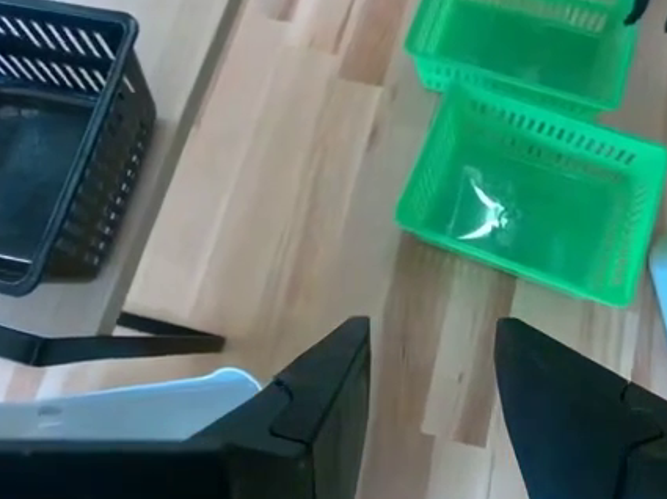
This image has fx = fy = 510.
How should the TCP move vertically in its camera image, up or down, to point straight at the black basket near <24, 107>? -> up
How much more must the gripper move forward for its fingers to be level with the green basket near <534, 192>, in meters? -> 0.281
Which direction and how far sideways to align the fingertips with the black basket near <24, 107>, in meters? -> left by 0.194
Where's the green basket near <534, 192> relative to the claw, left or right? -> right
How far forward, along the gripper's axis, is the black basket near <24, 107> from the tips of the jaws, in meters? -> 0.160
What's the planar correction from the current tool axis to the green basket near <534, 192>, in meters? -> right by 0.093, down by 0.032
